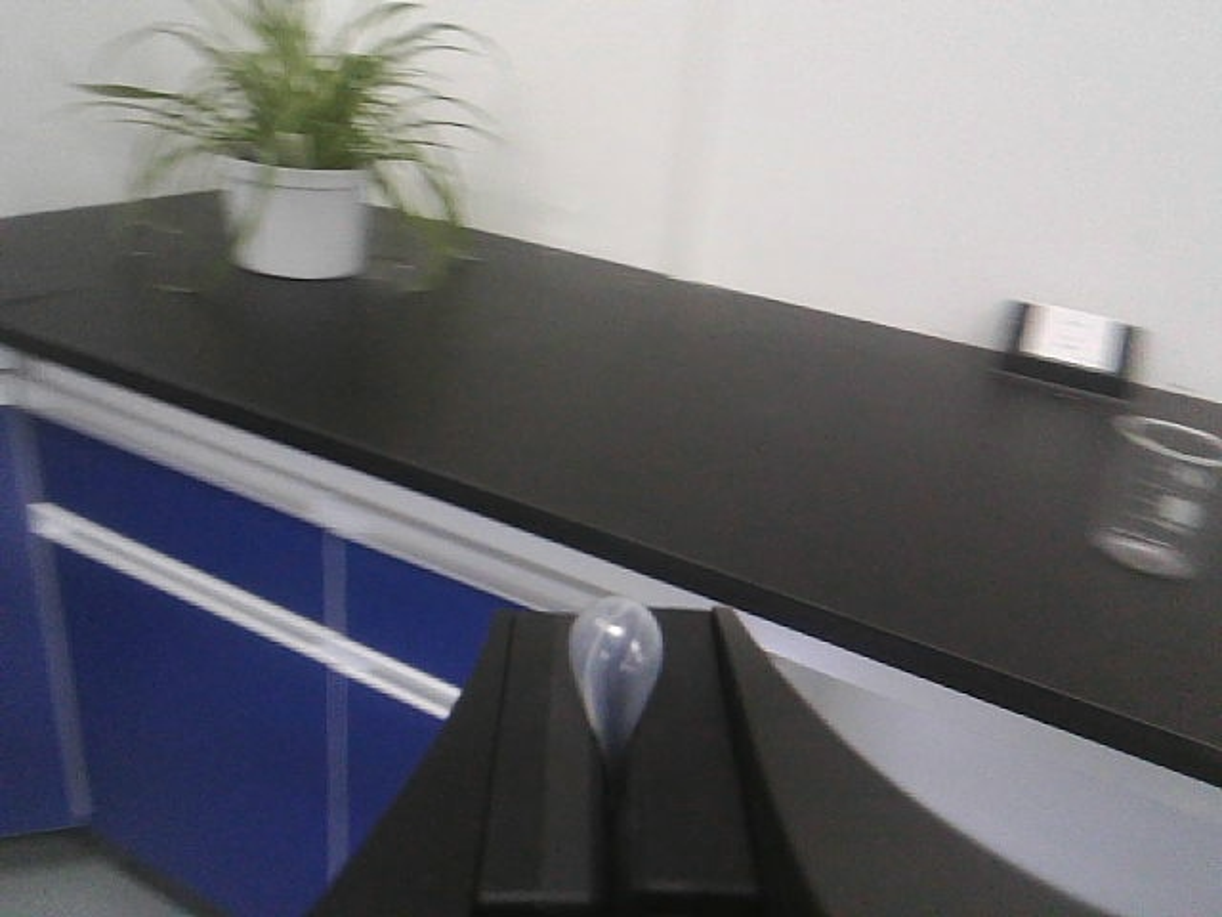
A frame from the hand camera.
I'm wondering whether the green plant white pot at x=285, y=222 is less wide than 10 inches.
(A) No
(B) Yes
(B)

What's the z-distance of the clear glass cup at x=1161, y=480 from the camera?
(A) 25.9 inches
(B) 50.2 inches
(A)

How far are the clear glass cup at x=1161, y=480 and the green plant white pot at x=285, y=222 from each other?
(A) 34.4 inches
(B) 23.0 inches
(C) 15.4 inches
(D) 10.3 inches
(A)

